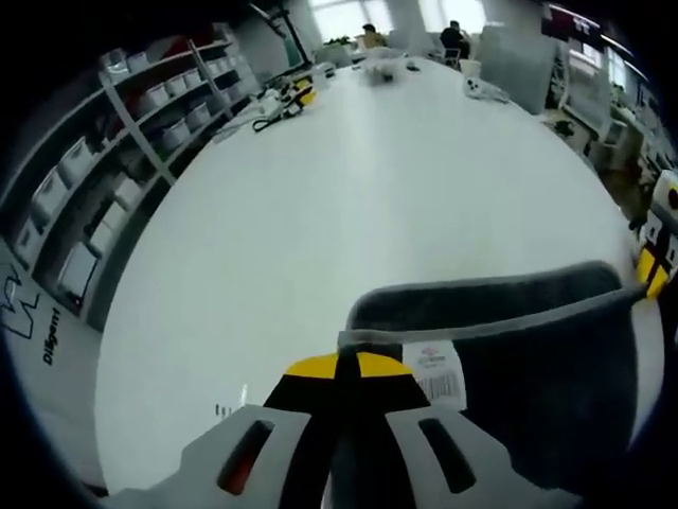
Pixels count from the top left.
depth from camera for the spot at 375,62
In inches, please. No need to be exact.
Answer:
22
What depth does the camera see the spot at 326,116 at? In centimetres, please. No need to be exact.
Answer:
52
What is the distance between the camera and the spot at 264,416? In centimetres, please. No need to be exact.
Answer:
6
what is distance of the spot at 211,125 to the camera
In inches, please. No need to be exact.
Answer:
100
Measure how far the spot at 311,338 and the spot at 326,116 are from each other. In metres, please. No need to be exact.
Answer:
0.55
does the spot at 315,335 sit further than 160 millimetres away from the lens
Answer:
Yes.
